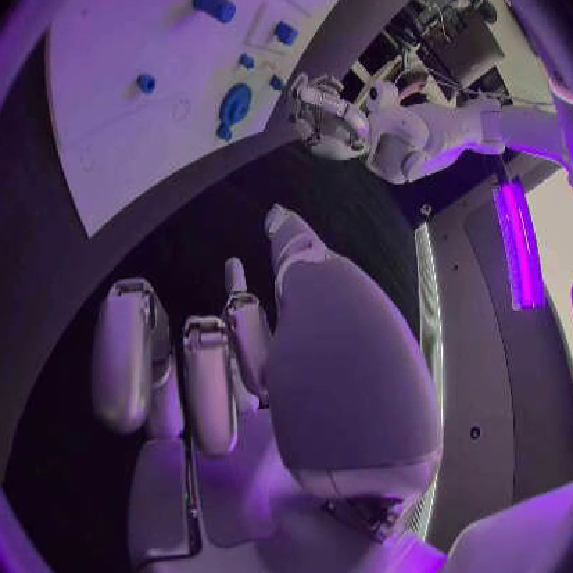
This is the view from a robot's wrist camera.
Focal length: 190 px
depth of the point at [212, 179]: 38.1 cm
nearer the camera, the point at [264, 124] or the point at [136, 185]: the point at [136, 185]
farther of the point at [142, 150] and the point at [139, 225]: the point at [139, 225]
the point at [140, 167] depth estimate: 17.2 cm
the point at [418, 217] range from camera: 278.8 cm
